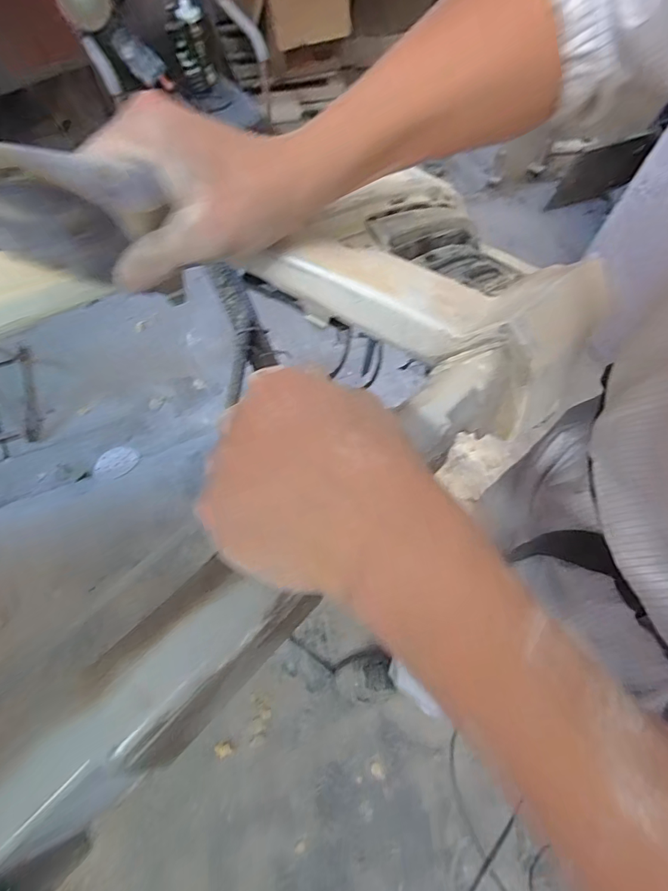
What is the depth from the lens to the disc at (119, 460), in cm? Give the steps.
Opposite edges: (92, 472), (139, 453)
True size across the view ~ 16.8 cm
Size in the image = sqrt((139 - 92)**2 + (472 - 453)**2) = 51 px
Focal length ~ 430 px
Distance = focal length * true size / size in the image = 430 * 16.8 / 51 = 141.6 cm
